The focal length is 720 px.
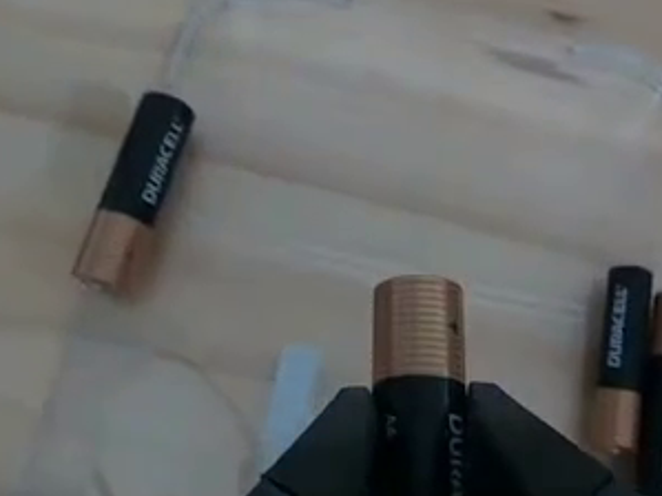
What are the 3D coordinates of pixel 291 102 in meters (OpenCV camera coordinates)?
(-0.010, -0.038, 0.192)

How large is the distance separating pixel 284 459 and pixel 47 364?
4.34 inches

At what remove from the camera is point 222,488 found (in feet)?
0.531

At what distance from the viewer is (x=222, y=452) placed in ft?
0.539

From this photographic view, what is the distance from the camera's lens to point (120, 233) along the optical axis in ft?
0.547

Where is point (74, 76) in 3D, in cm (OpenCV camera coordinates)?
(-6.8, -4.5, 19.3)

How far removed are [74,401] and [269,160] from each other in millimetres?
76

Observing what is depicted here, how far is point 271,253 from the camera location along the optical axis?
0.179m

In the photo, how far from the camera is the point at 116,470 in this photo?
6.39 inches

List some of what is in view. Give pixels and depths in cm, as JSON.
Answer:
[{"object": "black-and-copper battery", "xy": [417, 328], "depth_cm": 10.2}]

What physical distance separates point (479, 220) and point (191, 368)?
0.080m

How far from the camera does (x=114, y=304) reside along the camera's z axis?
0.174 metres

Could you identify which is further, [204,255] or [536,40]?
[536,40]

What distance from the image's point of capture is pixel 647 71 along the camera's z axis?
7.79 inches

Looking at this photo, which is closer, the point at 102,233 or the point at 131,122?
the point at 102,233

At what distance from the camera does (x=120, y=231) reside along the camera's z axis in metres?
0.167

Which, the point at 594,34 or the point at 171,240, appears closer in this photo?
the point at 171,240
